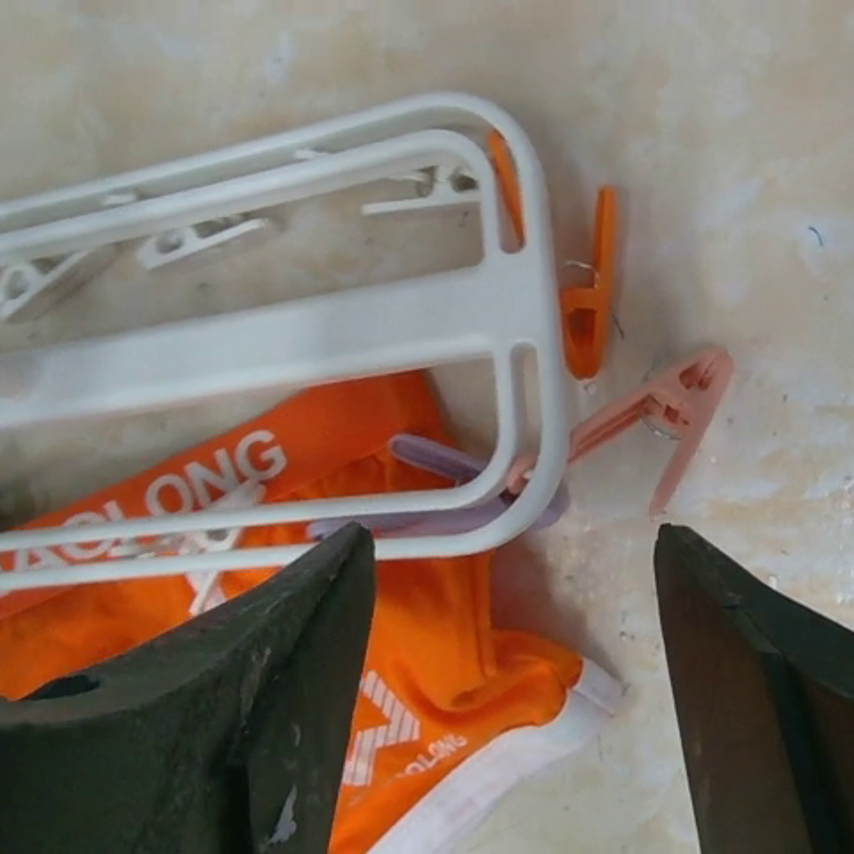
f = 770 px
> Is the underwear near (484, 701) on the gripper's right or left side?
Left.
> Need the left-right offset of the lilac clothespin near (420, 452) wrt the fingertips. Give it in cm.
Left: 3.4cm.
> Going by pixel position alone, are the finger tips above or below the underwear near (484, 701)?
Above.
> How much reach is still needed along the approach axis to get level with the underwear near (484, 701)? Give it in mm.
Roughly 10mm.
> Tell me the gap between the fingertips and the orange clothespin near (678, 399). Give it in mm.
Roughly 102mm.
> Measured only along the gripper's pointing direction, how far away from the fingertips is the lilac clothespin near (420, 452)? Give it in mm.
Roughly 73mm.
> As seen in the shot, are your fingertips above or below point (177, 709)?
Above.
